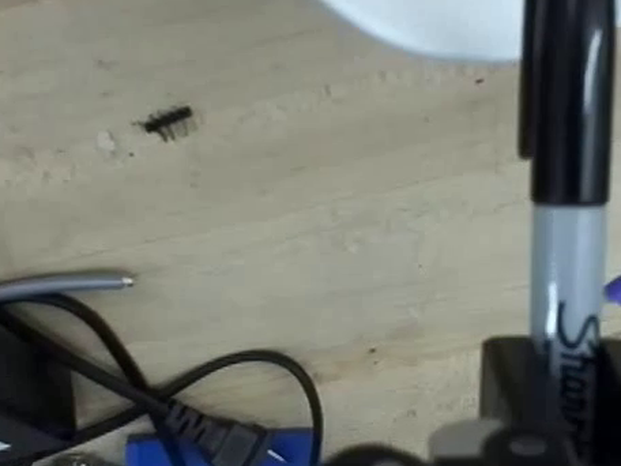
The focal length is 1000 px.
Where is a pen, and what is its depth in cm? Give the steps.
Position in the image: (572, 8)
Endpoints: (532, 165), (609, 169)
Apparent size = √((609 − 532)² + (169 − 165)²) = 77 px
True size ≈ 1.2 cm
Distance from the camera = focal length × true size / apparent size = 1000 × 1.2 / 77 = 15.6 cm
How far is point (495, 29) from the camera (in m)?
0.161
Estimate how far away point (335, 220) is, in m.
0.343
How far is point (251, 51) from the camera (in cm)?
29.2
